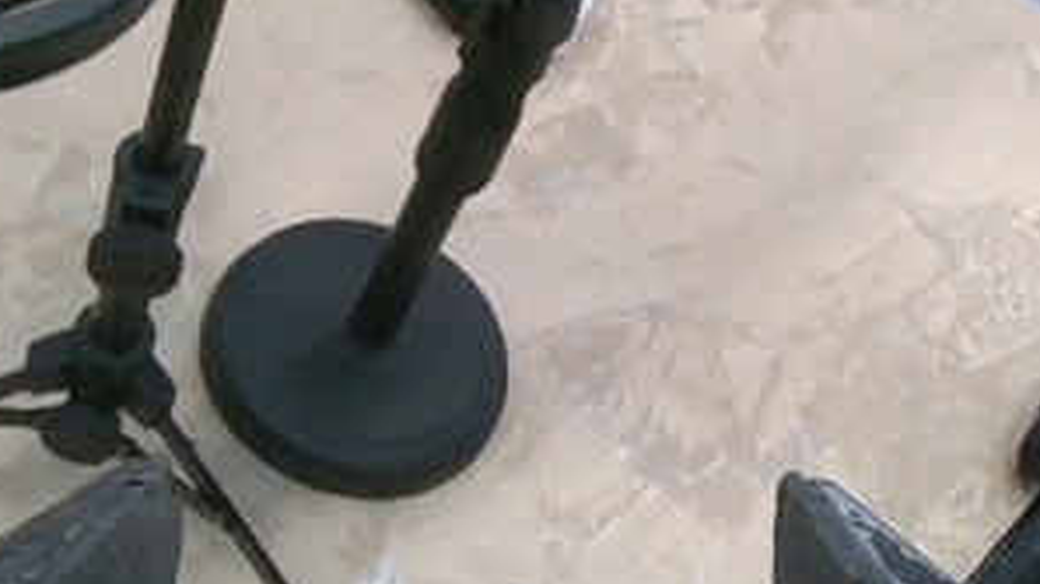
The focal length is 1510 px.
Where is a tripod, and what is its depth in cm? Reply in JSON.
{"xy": [85, 386], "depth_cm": 43.6}
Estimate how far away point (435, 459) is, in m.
0.511
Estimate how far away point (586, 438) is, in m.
0.557
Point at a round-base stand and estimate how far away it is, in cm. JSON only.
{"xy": [355, 414], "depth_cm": 50.6}
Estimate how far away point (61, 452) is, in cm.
45.1
